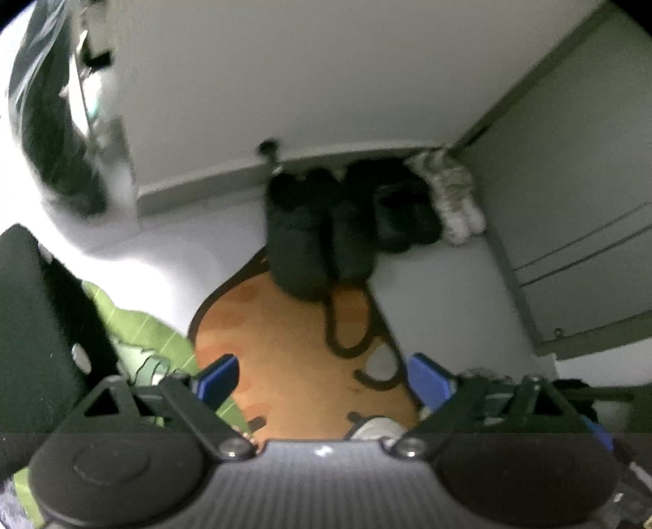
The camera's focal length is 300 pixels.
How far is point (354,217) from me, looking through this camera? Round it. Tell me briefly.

About 58 centimetres from the camera.

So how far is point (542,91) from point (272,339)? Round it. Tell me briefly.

Roughly 91 centimetres in a straight line.

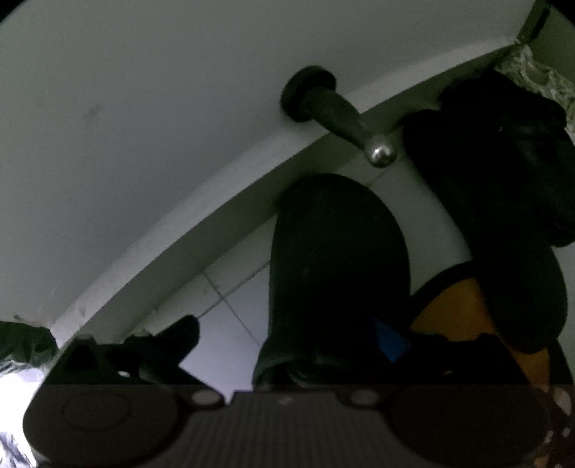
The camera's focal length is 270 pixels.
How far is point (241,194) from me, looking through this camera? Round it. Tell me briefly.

About 18 centimetres from the camera.

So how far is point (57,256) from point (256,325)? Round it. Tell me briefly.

Roughly 17 centimetres in a straight line.

